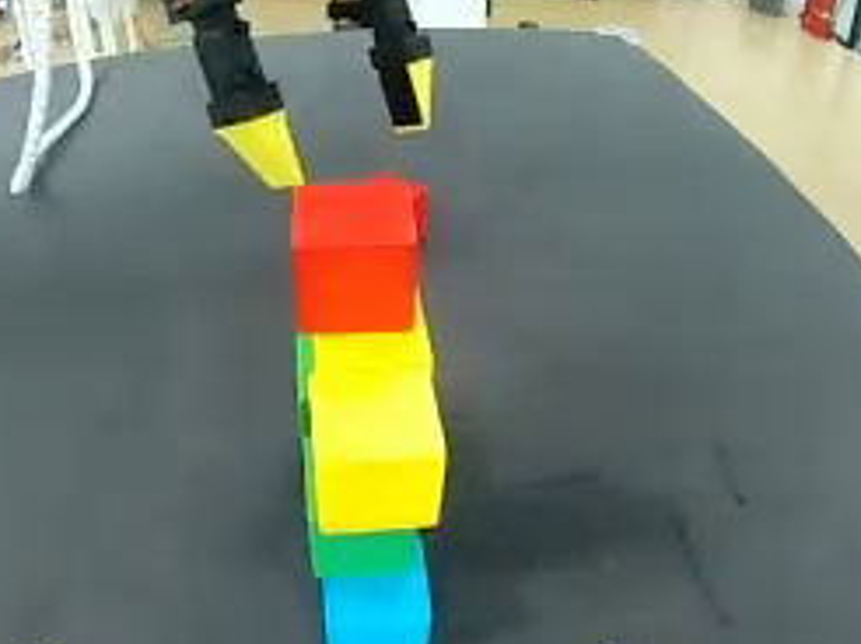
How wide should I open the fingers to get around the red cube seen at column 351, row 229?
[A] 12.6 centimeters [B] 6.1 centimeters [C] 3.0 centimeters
C
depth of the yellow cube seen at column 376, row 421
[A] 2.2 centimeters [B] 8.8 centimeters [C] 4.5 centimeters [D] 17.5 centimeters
D
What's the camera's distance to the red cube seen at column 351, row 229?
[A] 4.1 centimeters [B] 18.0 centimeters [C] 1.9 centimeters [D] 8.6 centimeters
B
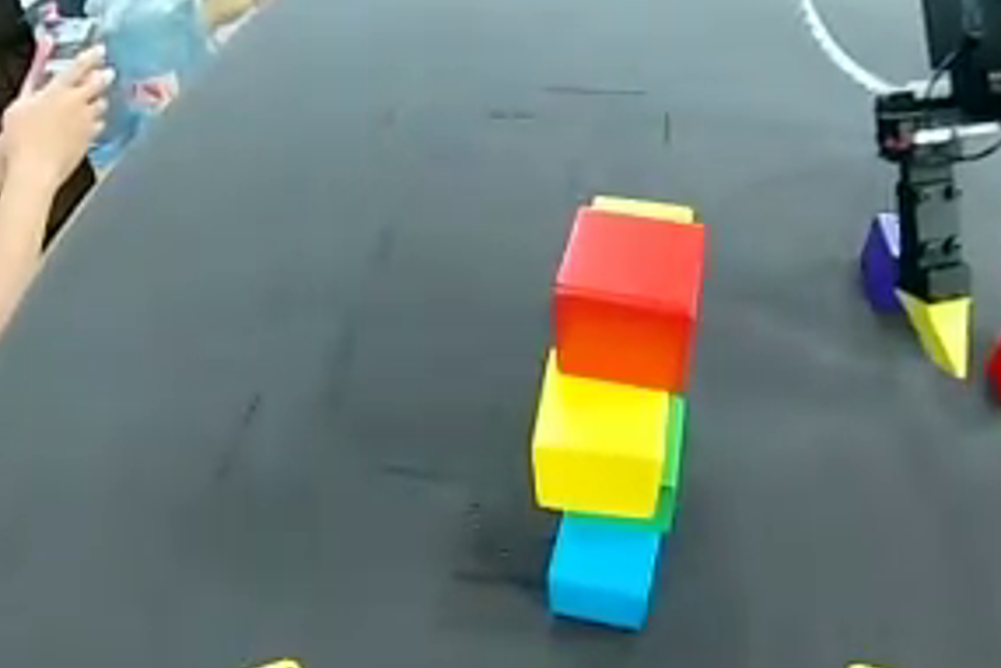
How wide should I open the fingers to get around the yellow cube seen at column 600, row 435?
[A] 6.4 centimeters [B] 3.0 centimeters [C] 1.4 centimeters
B
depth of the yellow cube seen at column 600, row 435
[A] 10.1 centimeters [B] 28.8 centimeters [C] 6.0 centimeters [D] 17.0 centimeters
D
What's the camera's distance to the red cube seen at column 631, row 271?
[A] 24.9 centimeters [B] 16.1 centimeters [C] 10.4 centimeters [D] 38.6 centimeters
B
